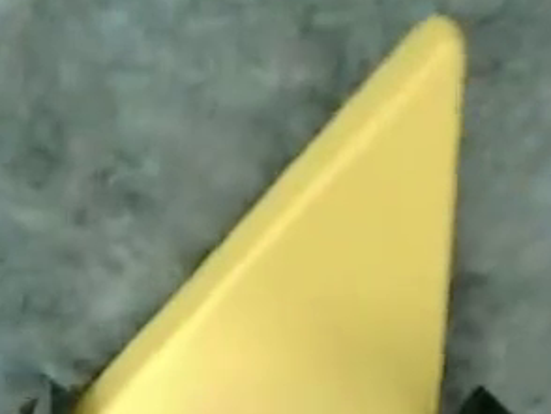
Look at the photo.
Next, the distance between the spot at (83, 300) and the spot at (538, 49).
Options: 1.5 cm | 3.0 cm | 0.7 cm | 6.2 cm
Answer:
6.2 cm
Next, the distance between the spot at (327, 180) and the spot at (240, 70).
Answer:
1.6 cm
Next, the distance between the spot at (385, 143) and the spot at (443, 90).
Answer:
0.8 cm
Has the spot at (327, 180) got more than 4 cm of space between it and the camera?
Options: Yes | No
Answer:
Yes
